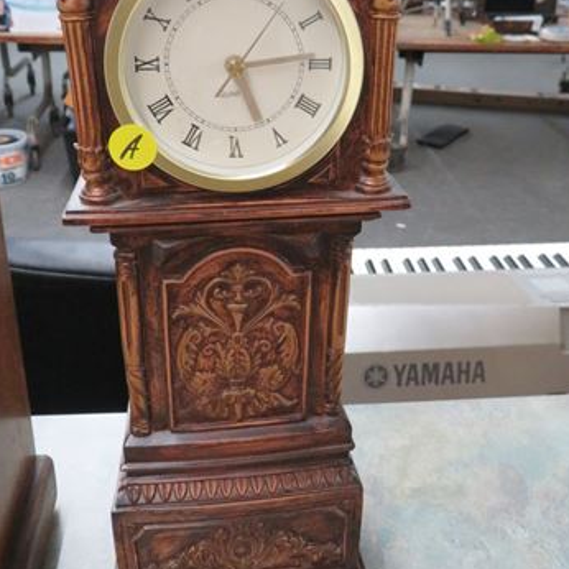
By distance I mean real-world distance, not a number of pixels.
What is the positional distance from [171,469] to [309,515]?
0.18 metres

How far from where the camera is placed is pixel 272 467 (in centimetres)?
88

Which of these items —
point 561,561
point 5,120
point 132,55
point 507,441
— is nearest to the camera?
point 132,55

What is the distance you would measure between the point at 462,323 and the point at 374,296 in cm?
17

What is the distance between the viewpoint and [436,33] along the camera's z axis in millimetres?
3671

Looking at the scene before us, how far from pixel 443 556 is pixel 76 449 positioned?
0.57 meters

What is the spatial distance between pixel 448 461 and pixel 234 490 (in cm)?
40

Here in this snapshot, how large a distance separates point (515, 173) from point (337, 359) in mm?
3290

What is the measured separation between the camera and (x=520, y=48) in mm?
3551

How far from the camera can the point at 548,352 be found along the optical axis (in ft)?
4.28

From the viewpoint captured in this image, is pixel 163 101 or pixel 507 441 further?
pixel 507 441

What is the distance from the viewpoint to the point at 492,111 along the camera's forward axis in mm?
4925

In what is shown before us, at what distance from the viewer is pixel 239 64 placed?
67cm

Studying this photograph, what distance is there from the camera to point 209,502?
2.82ft

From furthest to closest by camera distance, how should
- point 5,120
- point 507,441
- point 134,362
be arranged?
point 5,120 > point 507,441 > point 134,362

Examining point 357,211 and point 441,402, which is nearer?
point 357,211

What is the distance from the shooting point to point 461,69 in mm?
6075

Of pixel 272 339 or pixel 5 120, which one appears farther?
pixel 5 120

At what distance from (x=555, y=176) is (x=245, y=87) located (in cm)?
350

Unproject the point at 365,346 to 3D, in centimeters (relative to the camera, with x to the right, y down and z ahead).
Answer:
(14, 11, 127)

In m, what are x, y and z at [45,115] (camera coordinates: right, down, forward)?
(-1.59, -1.12, 4.61)

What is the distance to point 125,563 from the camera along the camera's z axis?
2.87 feet

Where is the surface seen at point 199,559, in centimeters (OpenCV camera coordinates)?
(-10, 33, 89)
